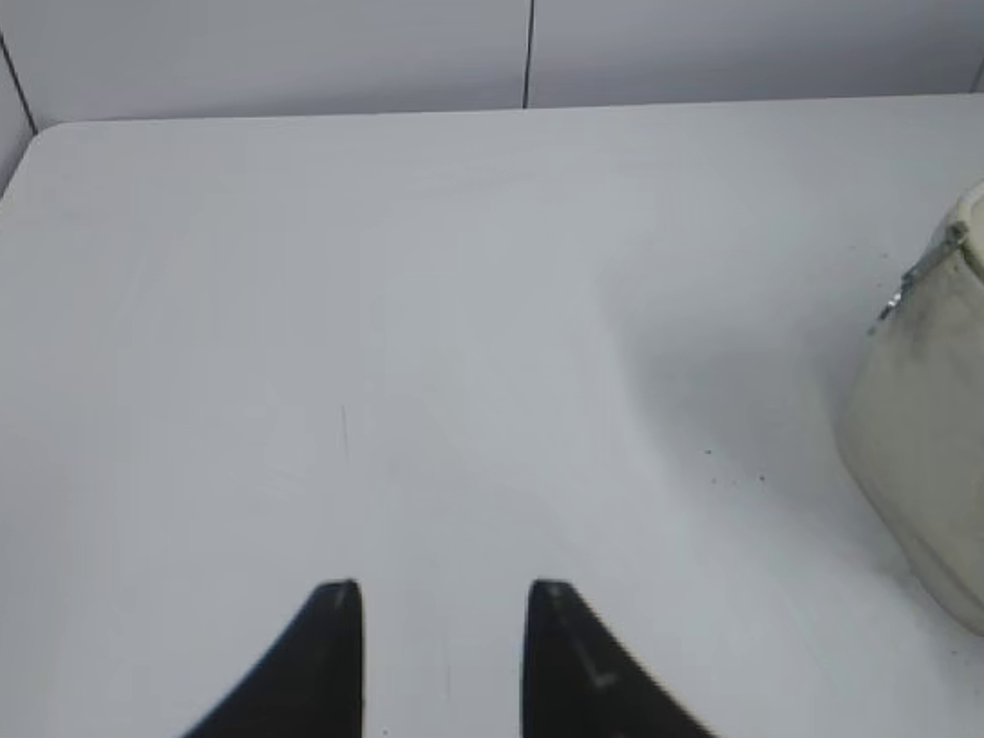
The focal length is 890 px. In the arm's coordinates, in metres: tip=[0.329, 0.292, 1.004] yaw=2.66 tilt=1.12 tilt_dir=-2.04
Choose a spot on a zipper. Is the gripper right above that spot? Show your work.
Zipper: at (936, 261)
Spot straight below the gripper: below the image
Gap right in the image ~ 0.201 m
Gap up in the image ~ 0.237 m
Image right, in the arm's axes = (cos(yaw), sin(yaw)) = (cos(2.66), sin(2.66)) = (-0.886, 0.463)
Image up, in the arm's axes = (-sin(yaw), cos(yaw)) = (-0.463, -0.886)
Move = gap right * image right + gap up * image up = 0.201 * (-0.886, 0.463) + 0.237 * (-0.463, -0.886) = (-0.288, -0.117) m
Target = tip + move = (0.329, 0.292) + (-0.288, -0.117) = (0.041, 0.175) m
Distance to move = sqrt((-0.288)**2 + (-0.117)**2) = 0.311 m
Lined up (within 0.02 m)? 0.311 >= 0.02, so no
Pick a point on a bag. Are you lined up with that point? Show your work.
Bag: at (936, 454)
Spot straight below the gripper: below the image
Gap right in the image ~ 0.211 m
Gap up in the image ~ 0.190 m
Image right, in the arm's axes = (cos(yaw), sin(yaw)) = (cos(2.66), sin(2.66)) = (-0.886, 0.463)
Image up, in the arm's axes = (-sin(yaw), cos(yaw)) = (-0.463, -0.886)
Move = gap right * image right + gap up * image up = 0.211 * (-0.886, 0.463) + 0.190 * (-0.463, -0.886) = (-0.275, -0.071) m
Target = tip + move = (0.329, 0.292) + (-0.275, -0.071) = (0.054, 0.221) m
Distance to move = sqrt((-0.275)**2 + (-0.071)**2) = 0.284 m
Lined up (within 0.02 m)? 0.284 >= 0.02, so no
